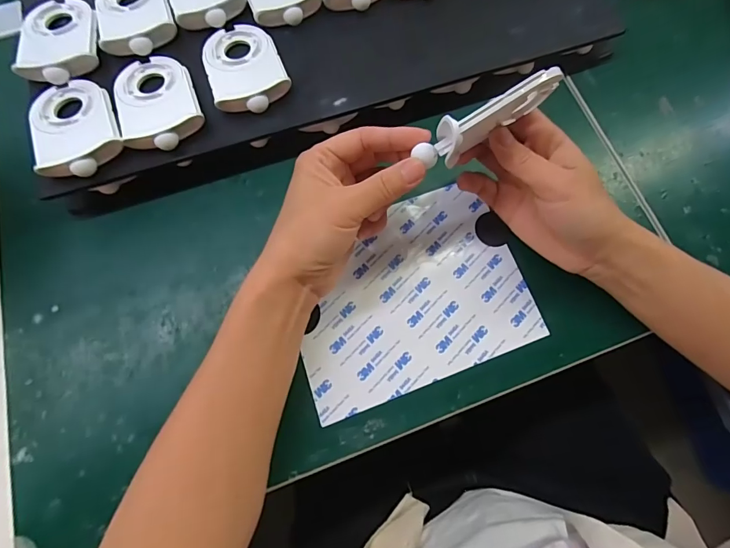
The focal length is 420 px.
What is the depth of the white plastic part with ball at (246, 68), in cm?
34.0
